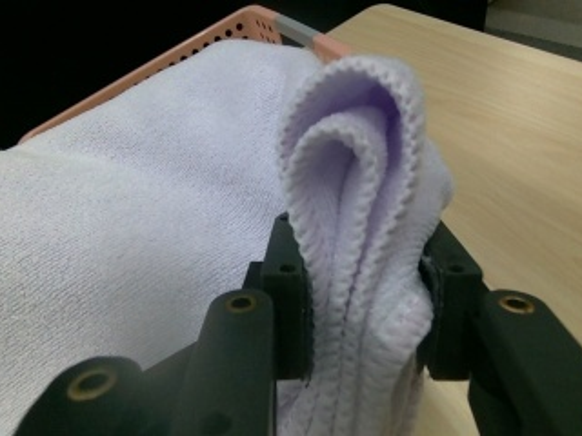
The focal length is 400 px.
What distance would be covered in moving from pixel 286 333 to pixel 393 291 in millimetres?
23

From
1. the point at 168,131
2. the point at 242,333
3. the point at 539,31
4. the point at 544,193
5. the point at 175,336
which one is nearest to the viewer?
the point at 242,333

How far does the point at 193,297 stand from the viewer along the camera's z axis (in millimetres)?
123

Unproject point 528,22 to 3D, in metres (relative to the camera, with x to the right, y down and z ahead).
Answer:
(0.920, -0.758, 1.456)

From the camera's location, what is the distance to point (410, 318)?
0.074 meters

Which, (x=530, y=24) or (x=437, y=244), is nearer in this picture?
(x=437, y=244)

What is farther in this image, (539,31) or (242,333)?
(539,31)

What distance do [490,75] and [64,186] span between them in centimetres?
38.3

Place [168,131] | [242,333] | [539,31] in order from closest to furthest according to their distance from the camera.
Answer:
1. [242,333]
2. [168,131]
3. [539,31]

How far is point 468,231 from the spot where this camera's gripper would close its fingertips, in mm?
201

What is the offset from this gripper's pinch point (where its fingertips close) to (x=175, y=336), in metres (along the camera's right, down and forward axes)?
(-0.051, 0.029, 0.008)

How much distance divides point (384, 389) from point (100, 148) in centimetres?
13.6

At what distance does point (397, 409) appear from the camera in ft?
0.279

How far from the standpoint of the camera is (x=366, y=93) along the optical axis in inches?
3.03

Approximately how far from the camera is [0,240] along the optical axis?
0.355ft

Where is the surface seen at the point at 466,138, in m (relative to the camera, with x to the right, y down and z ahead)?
(0.153, -0.069, 0.333)

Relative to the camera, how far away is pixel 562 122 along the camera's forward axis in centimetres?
30.8

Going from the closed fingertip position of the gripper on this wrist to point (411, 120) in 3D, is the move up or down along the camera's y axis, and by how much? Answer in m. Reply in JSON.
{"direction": "up", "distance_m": 0.024}

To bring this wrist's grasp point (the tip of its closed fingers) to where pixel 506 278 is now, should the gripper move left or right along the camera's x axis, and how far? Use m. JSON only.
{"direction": "right", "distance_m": 0.124}

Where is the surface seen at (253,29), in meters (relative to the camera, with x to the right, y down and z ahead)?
(-0.043, -0.223, 0.470)

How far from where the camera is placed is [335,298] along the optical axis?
0.263ft

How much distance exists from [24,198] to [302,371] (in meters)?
0.100

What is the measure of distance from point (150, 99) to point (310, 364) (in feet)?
0.451

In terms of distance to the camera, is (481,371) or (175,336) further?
(175,336)

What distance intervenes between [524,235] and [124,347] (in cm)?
25.6

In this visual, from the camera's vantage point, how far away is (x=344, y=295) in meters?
0.079

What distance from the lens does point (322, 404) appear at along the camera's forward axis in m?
0.084
